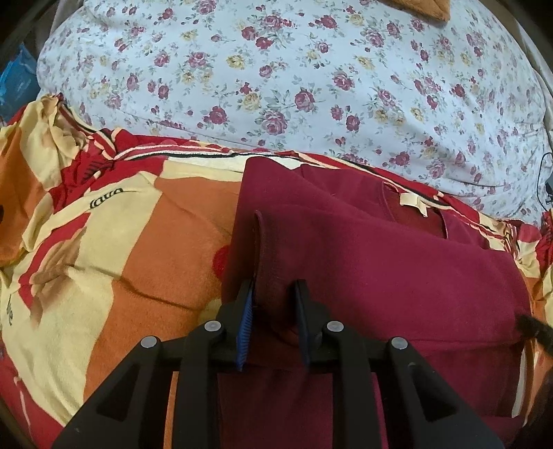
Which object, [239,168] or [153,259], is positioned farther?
[239,168]

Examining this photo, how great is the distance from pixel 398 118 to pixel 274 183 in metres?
0.213

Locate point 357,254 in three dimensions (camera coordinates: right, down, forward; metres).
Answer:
(0.053, 0.015, 0.133)

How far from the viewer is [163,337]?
110mm

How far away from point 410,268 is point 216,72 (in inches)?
12.06

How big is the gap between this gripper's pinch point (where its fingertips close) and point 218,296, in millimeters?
41

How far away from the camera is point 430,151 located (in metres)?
0.239

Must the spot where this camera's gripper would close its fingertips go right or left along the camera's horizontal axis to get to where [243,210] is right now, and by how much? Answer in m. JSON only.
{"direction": "left", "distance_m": 0.023}

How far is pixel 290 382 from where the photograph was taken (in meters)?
0.097

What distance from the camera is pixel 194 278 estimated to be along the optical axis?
0.141 meters

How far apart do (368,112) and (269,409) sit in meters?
0.315

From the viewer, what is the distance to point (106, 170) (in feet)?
0.724

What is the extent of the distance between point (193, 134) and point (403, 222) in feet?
0.949

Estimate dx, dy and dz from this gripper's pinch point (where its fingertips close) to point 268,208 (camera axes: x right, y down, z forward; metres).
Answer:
(-0.005, -0.050, 0.012)

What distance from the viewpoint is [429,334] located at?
0.113 m

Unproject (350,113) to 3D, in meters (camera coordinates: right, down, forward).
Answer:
(0.094, -0.152, 0.231)

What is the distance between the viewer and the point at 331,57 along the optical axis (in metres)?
0.205

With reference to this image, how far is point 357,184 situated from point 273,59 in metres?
0.194

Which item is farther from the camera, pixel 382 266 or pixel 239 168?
pixel 239 168

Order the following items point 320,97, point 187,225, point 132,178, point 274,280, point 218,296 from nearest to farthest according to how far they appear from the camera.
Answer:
point 274,280 < point 218,296 < point 187,225 < point 132,178 < point 320,97

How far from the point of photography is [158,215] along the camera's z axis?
175 mm

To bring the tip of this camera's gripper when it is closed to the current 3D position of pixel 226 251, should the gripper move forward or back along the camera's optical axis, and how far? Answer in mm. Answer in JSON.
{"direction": "forward", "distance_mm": 30}

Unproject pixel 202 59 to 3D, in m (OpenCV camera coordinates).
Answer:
(-0.102, -0.235, 0.205)

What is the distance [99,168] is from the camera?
0.712 feet

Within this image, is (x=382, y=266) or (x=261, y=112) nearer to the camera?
(x=382, y=266)

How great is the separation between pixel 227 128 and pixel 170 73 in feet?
0.422

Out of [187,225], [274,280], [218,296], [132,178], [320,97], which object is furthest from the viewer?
[320,97]
